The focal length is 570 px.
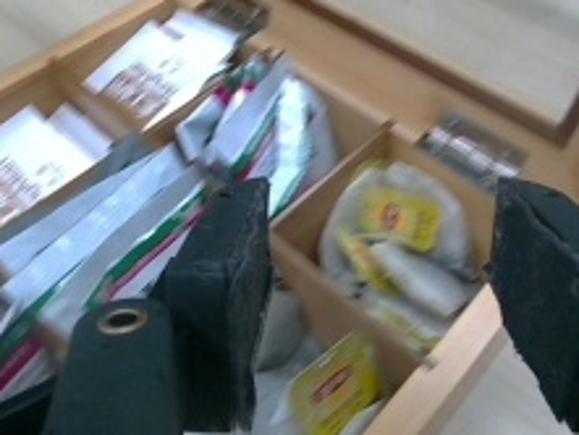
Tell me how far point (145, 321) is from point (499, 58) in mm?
342

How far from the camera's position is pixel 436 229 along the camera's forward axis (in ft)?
0.724

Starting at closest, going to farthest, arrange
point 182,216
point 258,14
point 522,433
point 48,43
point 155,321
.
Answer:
point 155,321, point 182,216, point 522,433, point 258,14, point 48,43

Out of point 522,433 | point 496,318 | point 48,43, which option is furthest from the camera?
point 48,43

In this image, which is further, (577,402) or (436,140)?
(436,140)

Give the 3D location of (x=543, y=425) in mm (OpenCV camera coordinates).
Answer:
(102, 83, 225)

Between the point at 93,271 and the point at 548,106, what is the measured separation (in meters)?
0.165

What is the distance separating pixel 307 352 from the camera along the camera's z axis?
219 mm

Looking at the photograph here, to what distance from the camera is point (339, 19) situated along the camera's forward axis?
241 millimetres

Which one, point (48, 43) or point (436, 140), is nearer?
point (436, 140)

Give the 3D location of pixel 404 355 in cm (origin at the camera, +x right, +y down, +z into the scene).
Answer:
(3.5, 4.1, 17.2)

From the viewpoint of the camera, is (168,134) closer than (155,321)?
No

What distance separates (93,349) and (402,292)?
0.521 ft

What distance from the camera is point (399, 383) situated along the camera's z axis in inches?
7.03

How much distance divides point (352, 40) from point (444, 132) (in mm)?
56

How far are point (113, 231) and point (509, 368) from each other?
169 millimetres

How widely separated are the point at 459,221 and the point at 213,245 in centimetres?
15.6

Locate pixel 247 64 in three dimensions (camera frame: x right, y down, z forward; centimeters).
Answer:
(-1.8, -6.7, 24.5)

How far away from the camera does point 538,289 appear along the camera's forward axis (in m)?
0.081

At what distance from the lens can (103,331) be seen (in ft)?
0.223

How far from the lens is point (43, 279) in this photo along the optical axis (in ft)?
0.609

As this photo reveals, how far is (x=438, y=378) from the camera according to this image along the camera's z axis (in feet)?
0.537

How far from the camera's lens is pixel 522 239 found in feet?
0.281
